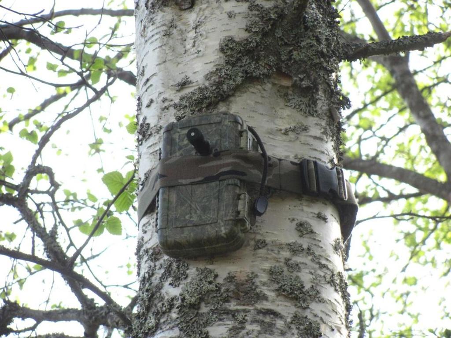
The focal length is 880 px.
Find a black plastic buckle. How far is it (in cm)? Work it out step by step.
Pixel: (322, 180)
Edges: (301, 169), (347, 192)
Apparent size = √((347 - 301)² + (192 - 169)²) = 51 px
Actual size ≈ 8.1 cm
Depth = focal length · actual size / apparent size = 880 · 8.1 / 51 = 139.8 cm
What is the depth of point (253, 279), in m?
1.244
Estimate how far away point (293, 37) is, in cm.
151.3
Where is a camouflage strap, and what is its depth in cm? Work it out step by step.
Pixel: (253, 173)
Edges: (152, 170), (351, 188)
Apparent size = √((351 - 152)² + (188 - 170)²) = 200 px
Actual size ≈ 30.4 cm
Depth = focal length · actual size / apparent size = 880 · 30.4 / 200 = 133.8 cm
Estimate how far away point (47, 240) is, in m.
2.022
